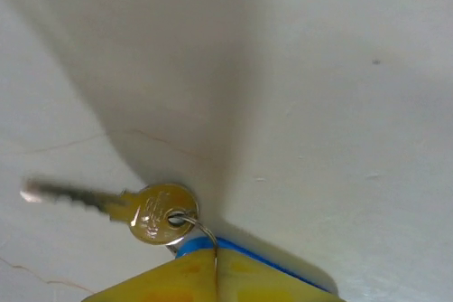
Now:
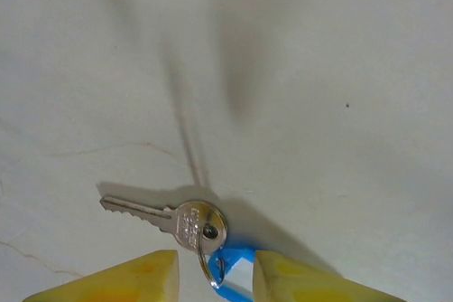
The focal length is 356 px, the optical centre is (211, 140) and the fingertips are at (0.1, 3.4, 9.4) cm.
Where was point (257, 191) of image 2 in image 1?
[268, 178]
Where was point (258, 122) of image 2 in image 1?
[264, 95]
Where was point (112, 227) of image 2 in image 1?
[104, 230]
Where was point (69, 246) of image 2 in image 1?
[59, 254]
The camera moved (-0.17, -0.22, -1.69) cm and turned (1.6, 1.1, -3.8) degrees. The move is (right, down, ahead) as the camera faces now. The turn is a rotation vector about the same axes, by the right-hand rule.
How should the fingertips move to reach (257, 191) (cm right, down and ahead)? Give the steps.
In image 1: (268, 178)
Lens distortion: small
With the camera's turn undone = (268, 178) rotated by (-1.6, -1.1, 3.8) degrees = (258, 191)
Shift in x = 258 − 257 = 1 px, too small to triangulate
Depth by eye ≈ 9.9 cm
Right of the camera = (x − centre x) × depth ÷ focal length = (257 − 211) × 9.9 ÷ 356 = 1.3 cm
Down from the camera = (y − centre y) × depth ÷ focal length = (191 − 140) × 9.9 ÷ 356 = 1.4 cm
From the fingertips = (right, down, depth) − fingertips = (1.3, 1.4, 9.9) − (0.1, 3.4, 9.4) = (1.2, -2.0, 0.5) cm
Between the fingers? maybe
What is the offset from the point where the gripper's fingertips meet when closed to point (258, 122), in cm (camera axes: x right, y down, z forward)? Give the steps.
In image 1: (264, 95)
Lens distortion: small
With the camera's turn undone = (264, 95) rotated by (-1.6, -1.1, 3.8) degrees = (259, 109)
Shift in y = 109 − 122 = -13 px
Pixels from centre = 109 − 140 = -31 px
Depth = (focal length × move down − pixels from centre × move ahead) ÷ shift = (356 × (-0.22) − (-31) × (-1.69)) ÷ (-13) = (-78.32 − 52.39) ÷ (-13) = -130.71 ÷ (-13) = 10.1 cm
Right of the camera = (x − centre x) × depth ÷ focal length = (258 − 211) × 10.1 ÷ 356 = 1.3 cm
Down from the camera = (y − centre y) × depth ÷ focal length = (122 − 140) × 10.1 ÷ 356 = -0.5 cm
From the fingertips = (right, down, depth) − fingertips = (1.3, -0.5, 10.1) − (0.1, 3.4, 9.4) = (1.2, -3.9, 0.7) cm
Between the fingers? no
